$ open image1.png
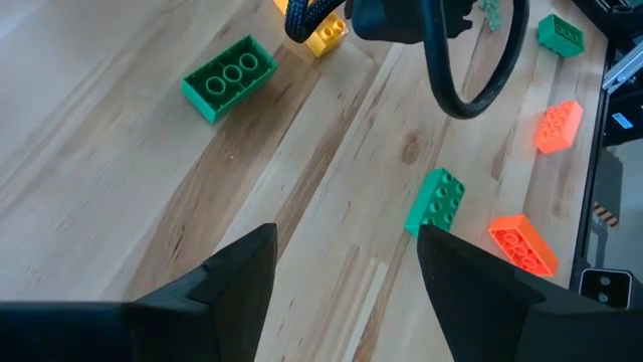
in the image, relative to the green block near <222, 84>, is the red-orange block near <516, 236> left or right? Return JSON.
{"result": "right"}
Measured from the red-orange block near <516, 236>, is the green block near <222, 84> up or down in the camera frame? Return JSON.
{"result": "up"}
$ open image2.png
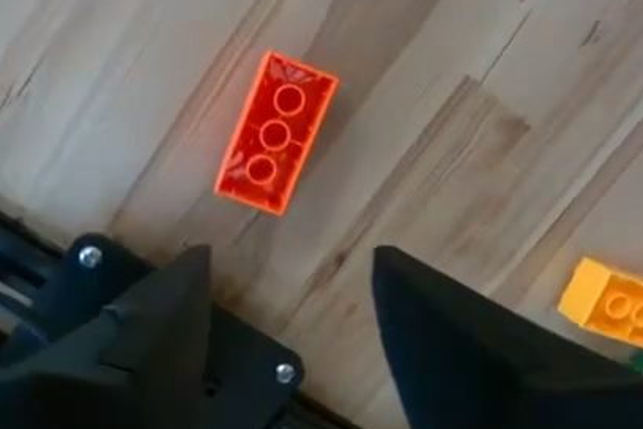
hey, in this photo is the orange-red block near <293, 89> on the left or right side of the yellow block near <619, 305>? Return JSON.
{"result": "left"}
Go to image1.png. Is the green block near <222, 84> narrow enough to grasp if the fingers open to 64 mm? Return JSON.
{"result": true}
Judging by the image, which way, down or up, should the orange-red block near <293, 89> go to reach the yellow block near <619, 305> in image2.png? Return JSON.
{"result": "down"}
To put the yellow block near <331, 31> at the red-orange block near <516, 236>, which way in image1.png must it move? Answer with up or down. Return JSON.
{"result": "down"}
